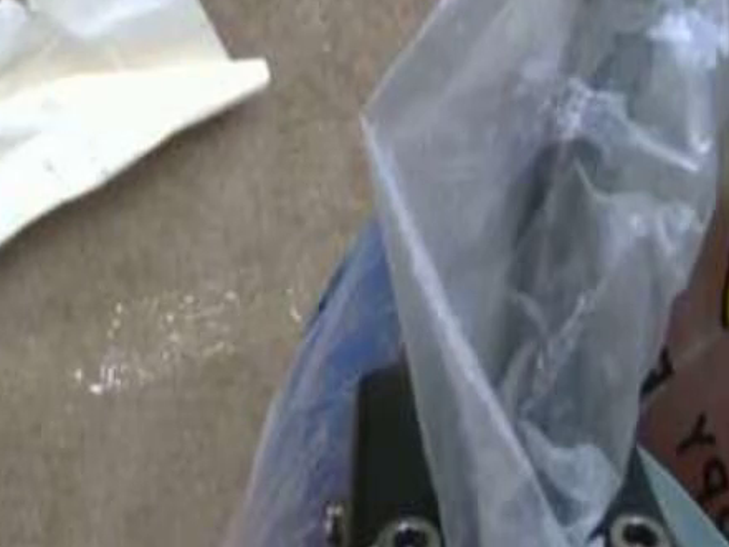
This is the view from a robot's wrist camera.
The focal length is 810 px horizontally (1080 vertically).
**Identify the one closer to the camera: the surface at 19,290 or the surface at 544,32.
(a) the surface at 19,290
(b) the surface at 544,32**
b

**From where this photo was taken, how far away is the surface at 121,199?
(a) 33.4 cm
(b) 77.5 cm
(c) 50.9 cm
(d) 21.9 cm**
c

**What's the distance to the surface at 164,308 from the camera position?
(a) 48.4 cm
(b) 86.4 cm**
a

